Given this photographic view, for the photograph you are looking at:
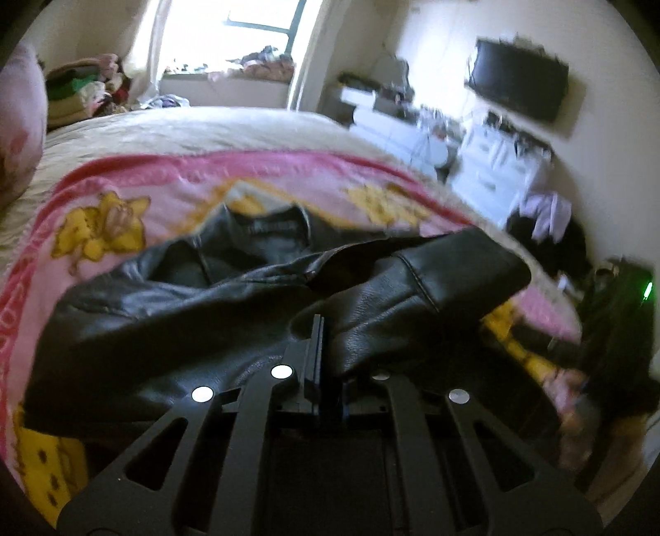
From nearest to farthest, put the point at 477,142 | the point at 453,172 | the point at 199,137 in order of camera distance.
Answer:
the point at 199,137
the point at 477,142
the point at 453,172

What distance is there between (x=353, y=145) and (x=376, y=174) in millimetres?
391

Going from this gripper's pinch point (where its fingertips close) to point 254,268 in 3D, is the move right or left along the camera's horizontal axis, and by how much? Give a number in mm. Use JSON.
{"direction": "left", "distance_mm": 83}

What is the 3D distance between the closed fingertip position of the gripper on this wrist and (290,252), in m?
0.207

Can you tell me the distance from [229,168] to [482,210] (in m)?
1.382

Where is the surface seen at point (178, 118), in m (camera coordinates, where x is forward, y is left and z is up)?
(0.906, 0.714, 0.688)

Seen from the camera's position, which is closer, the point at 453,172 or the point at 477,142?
the point at 477,142

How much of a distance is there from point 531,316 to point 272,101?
9.370ft

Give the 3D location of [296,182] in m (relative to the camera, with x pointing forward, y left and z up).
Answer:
(0.524, 0.071, 0.174)

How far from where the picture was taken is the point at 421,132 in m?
1.535

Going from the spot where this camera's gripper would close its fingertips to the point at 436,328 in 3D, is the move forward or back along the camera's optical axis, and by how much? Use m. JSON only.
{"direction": "back", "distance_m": 0.027}

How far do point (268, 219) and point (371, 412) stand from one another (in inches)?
13.61

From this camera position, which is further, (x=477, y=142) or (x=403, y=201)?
(x=477, y=142)

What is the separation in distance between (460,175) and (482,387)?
1526 millimetres

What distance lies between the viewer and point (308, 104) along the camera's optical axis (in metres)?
2.355

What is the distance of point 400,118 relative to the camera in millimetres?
2007

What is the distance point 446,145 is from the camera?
138.6 cm

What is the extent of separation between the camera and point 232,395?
72 mm

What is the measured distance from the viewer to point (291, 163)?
60.4 cm

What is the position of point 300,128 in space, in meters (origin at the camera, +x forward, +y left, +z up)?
(1.030, 0.130, 0.605)

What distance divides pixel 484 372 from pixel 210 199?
1.592 ft

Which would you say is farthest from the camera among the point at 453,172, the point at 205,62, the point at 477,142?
the point at 205,62

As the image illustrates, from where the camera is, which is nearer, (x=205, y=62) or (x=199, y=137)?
(x=199, y=137)

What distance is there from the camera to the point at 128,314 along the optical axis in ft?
0.542

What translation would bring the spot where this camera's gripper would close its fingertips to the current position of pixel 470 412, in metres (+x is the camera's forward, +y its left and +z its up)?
(-0.072, -0.043, -0.011)

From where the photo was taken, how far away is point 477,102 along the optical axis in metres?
1.395

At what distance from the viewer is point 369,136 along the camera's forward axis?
1992mm
